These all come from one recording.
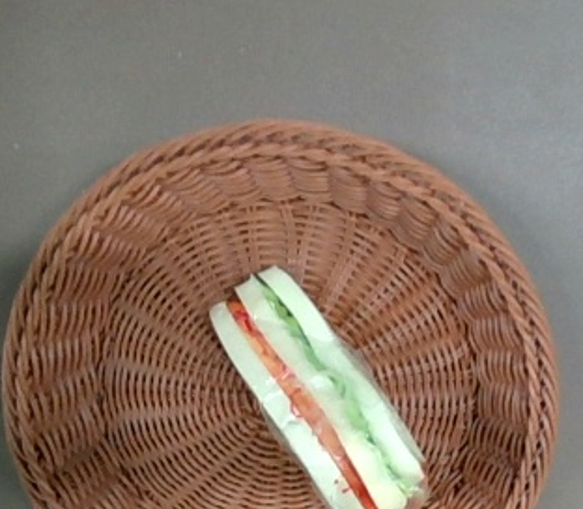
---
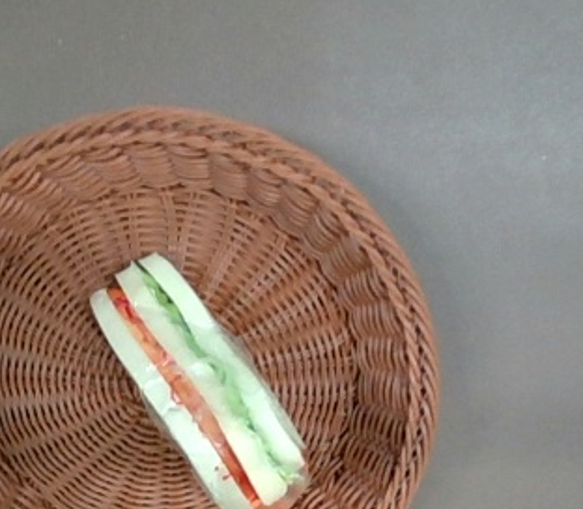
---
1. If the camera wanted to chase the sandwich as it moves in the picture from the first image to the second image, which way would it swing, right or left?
left
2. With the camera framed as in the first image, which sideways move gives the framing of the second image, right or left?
right
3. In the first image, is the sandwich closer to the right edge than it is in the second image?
yes
